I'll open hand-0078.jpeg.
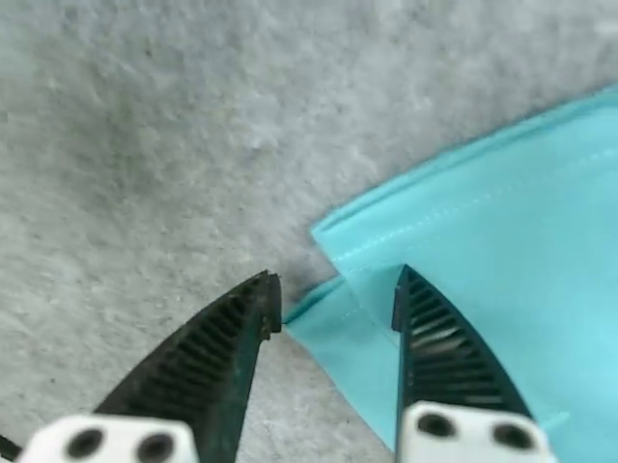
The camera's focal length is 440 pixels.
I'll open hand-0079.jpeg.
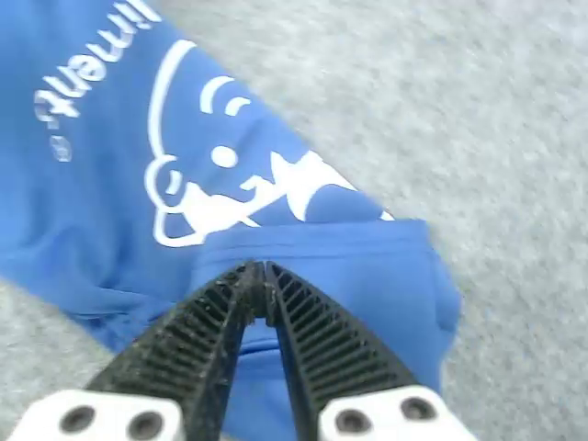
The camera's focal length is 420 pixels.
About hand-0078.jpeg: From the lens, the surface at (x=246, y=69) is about 10.3 centimeters away.
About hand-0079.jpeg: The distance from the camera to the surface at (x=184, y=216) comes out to 20.1 centimeters.
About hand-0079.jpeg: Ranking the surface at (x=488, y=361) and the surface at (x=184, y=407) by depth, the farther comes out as the surface at (x=488, y=361).
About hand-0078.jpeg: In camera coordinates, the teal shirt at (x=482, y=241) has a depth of 12.1 centimeters.
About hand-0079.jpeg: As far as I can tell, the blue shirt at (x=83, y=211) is 19.9 centimeters from the camera.
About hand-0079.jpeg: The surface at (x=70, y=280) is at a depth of 19.6 centimeters.
